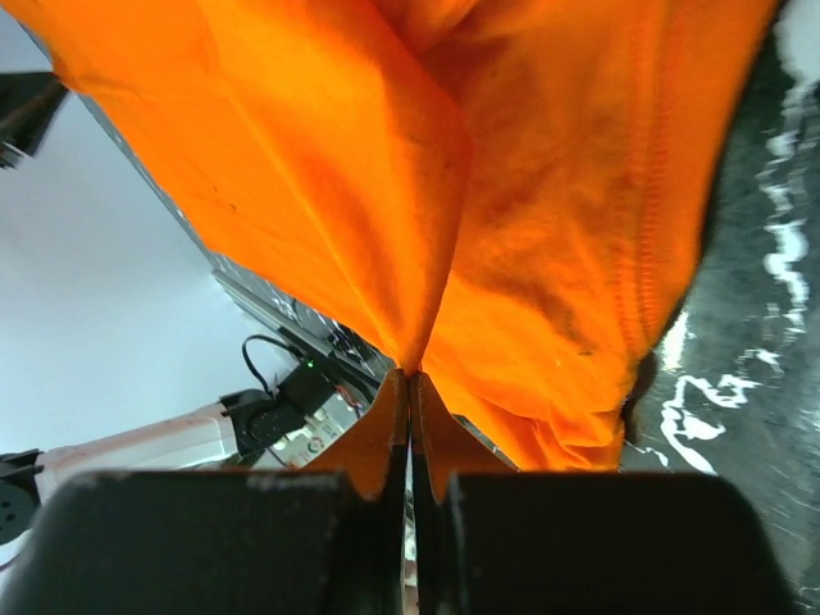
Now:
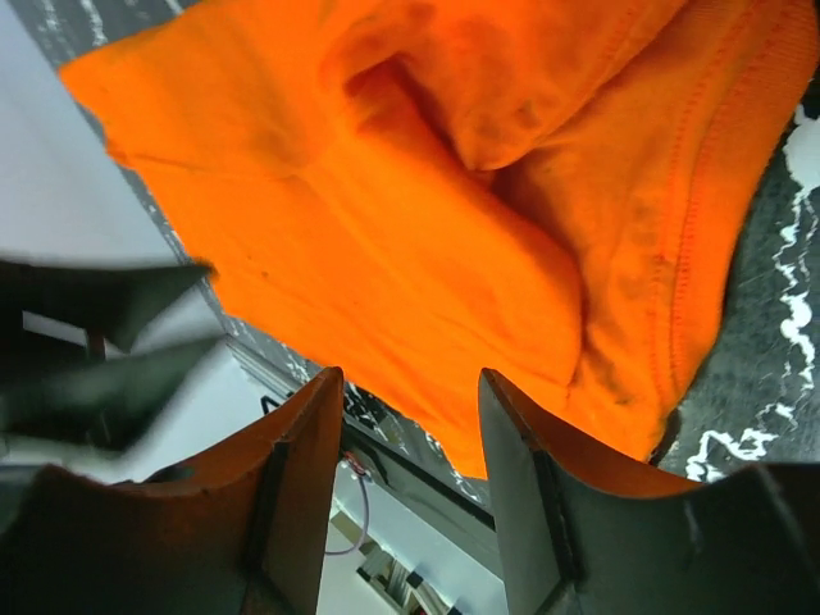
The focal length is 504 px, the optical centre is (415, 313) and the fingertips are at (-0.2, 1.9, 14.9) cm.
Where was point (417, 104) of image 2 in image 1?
out of view
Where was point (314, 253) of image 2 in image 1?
[273, 182]
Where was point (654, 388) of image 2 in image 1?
[621, 335]
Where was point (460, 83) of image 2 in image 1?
out of view
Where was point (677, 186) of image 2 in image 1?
[642, 86]
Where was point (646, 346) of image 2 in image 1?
[610, 287]
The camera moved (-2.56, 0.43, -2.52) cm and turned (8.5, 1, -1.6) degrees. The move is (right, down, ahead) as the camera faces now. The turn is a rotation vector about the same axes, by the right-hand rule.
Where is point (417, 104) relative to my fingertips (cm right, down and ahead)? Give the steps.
Match in image 1: out of view, so can't triangulate
Depth by eye ≈ 17.5 cm
Right of the camera = (x - centre x) * depth / focal length = (417 - 415) * 17.5 / 504 = 0.1 cm
Down from the camera = (y - centre y) * depth / focal length = (104 - 313) * 17.5 / 504 = -7.3 cm
Offset = (right, down, depth) - fingertips = (0.1, -7.3, 17.5) - (-0.2, 1.9, 14.9) = (0.3, -9.2, 2.6) cm
Between the fingers? no
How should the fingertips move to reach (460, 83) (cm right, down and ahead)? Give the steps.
Match in image 1: out of view, so can't triangulate
Depth by eye ≈ 16.2 cm
Right of the camera = (x - centre x) * depth / focal length = (460 - 415) * 16.2 / 504 = 1.4 cm
Down from the camera = (y - centre y) * depth / focal length = (83 - 313) * 16.2 / 504 = -7.4 cm
Offset = (right, down, depth) - fingertips = (1.4, -7.4, 16.2) - (-0.2, 1.9, 14.9) = (1.6, -9.3, 1.3) cm
Between the fingers? no
